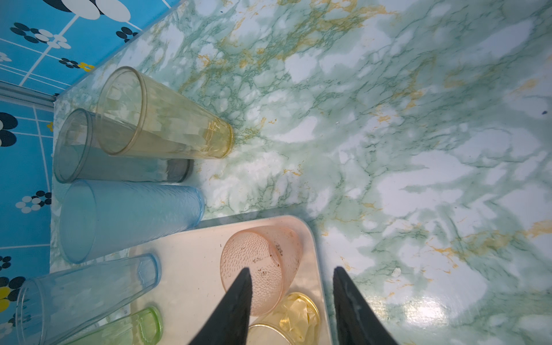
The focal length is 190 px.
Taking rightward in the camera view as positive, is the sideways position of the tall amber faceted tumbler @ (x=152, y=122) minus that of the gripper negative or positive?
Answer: Negative
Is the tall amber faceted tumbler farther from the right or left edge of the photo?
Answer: Right
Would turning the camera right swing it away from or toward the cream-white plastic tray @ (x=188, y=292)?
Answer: Away from
